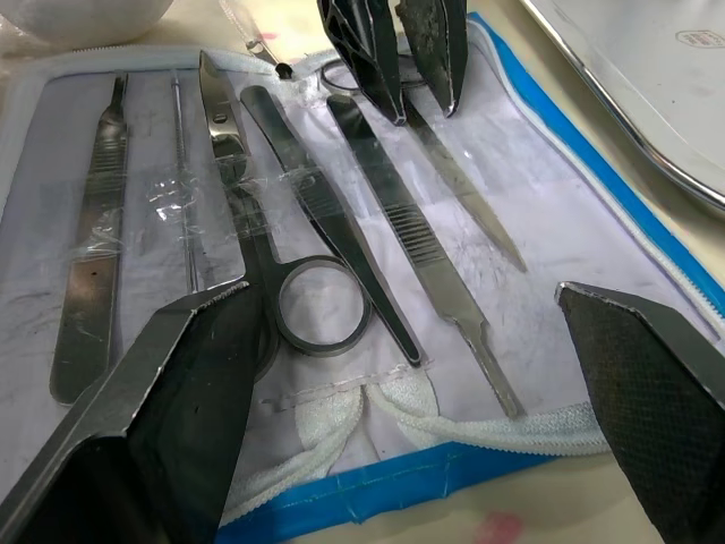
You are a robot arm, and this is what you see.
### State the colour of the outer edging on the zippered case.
The outer edging of the case is blue.

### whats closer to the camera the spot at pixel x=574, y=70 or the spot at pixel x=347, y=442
the spot at pixel x=347, y=442

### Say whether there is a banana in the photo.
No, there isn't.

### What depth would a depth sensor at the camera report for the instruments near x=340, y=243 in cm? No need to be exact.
about 12 cm

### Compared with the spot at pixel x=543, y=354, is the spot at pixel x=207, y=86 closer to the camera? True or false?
false

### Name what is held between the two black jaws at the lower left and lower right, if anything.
Nothing

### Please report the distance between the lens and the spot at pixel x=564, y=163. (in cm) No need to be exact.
about 14 cm

